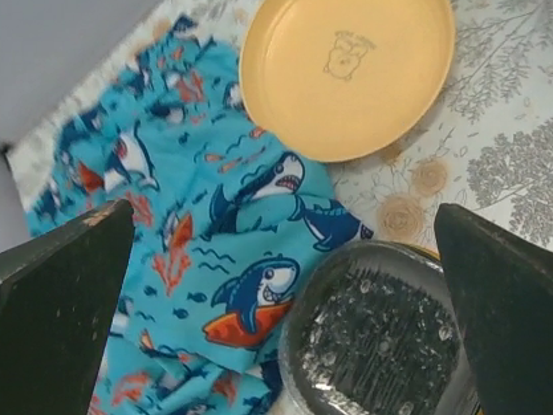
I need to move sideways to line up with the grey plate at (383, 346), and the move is 7 cm to the right.
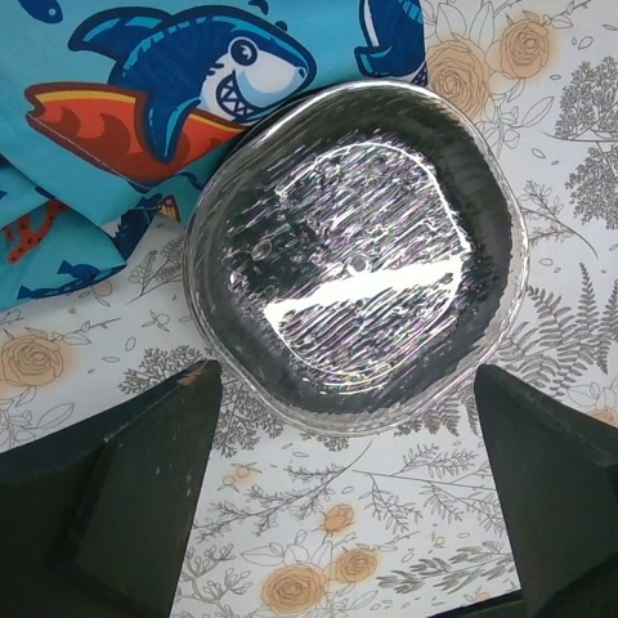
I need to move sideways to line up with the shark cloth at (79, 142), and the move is 9 cm to the left.
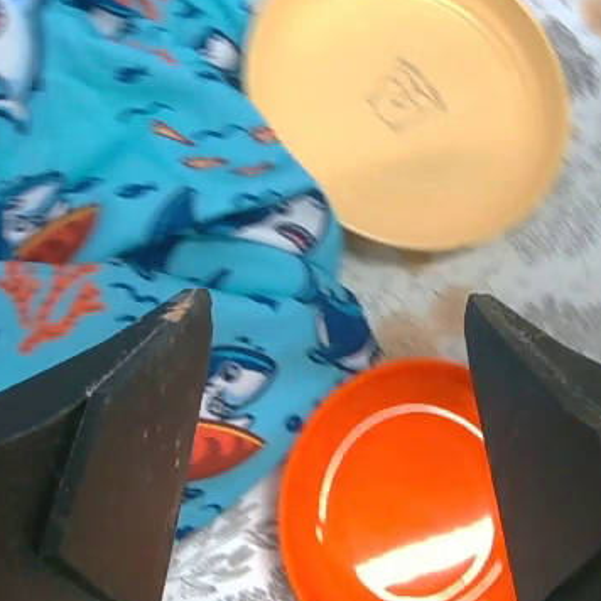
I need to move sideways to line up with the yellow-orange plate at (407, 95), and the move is 4 cm to the right.
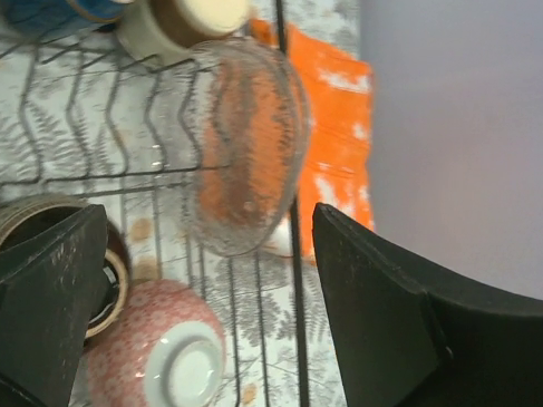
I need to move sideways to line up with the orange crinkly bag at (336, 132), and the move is 14 cm to the right.
